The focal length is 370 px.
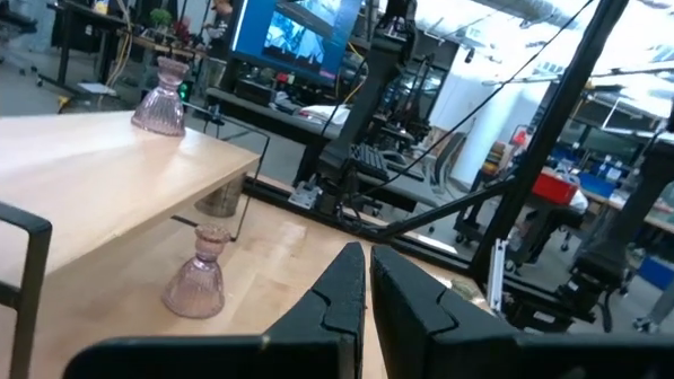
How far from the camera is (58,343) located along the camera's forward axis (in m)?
0.303

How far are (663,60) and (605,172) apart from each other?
52.89 inches

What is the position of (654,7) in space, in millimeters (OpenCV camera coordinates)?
(3446, -1981, 4014)

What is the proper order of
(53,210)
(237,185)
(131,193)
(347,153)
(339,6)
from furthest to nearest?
(339,6) → (347,153) → (237,185) → (131,193) → (53,210)

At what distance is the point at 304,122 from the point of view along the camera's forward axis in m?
1.105

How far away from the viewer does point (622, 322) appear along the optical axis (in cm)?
352.7

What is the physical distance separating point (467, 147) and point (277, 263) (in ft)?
15.635

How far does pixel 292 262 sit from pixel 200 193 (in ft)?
0.885

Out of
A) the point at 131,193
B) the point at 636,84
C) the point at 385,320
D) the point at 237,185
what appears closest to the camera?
the point at 385,320

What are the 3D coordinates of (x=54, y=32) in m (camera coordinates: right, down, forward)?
(-3.072, -1.714, 3.884)

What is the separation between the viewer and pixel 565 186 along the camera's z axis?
11.696ft

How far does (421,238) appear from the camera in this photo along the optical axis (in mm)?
907

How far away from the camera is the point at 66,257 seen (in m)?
0.191

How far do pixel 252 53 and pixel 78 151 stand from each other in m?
0.901

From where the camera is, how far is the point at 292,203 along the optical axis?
79.2 cm

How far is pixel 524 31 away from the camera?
4.567 metres

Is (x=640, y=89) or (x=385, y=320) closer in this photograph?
(x=385, y=320)

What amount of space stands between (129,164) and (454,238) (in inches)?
131.48

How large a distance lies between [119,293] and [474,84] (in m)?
4.890

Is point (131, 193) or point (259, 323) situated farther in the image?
point (259, 323)

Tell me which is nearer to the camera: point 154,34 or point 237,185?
point 237,185

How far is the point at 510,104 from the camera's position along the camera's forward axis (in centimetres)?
463.5

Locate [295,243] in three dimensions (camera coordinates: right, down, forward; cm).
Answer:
(-7.5, 9.6, 65.6)
